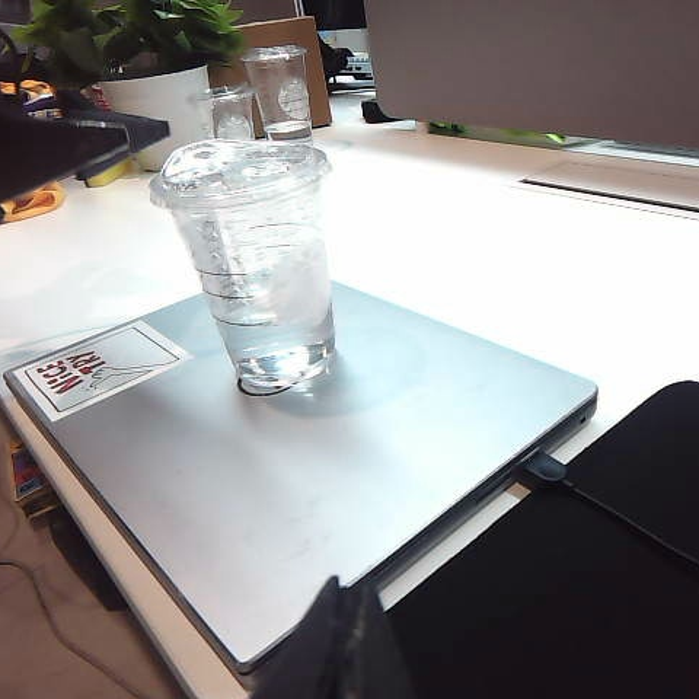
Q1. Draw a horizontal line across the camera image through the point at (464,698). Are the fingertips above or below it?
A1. above

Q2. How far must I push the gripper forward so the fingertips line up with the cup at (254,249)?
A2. around 9.9 inches

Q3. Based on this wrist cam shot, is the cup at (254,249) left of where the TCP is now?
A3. yes

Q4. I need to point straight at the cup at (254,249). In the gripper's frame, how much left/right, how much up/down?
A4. 3.1 inches left, 2.1 inches down

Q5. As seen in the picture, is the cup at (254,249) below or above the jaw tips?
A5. above

